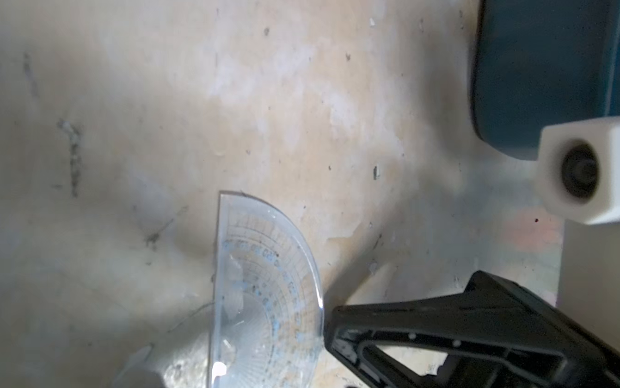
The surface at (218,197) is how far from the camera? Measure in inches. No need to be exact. 4 inches
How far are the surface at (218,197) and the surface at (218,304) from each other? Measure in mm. 32 millimetres
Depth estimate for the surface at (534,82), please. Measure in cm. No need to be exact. 21 centimetres
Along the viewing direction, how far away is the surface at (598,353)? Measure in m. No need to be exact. 0.11 metres
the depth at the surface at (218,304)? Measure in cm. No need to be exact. 9 centimetres
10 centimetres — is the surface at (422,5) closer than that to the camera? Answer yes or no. no
